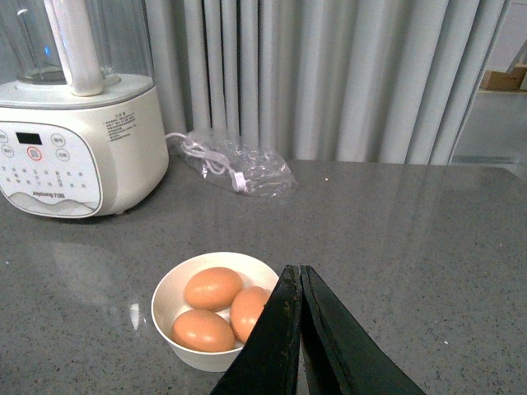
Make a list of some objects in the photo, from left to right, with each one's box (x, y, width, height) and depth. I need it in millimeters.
1. white blender: [0, 0, 168, 218], 387 mm
2. white bowl: [152, 252, 126, 120], 310 mm
3. white power cord: [166, 132, 80, 61], 613 mm
4. brown egg: [171, 309, 65, 43], 273 mm
5. clear plastic bag: [176, 129, 122, 68], 599 mm
6. brown egg: [184, 267, 59, 44], 316 mm
7. brown egg: [230, 286, 40, 57], 292 mm

